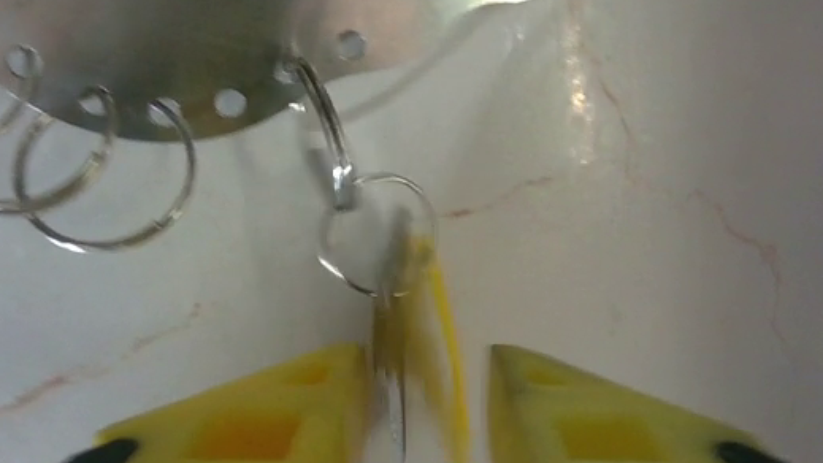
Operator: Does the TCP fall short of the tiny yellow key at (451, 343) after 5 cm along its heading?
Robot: No.
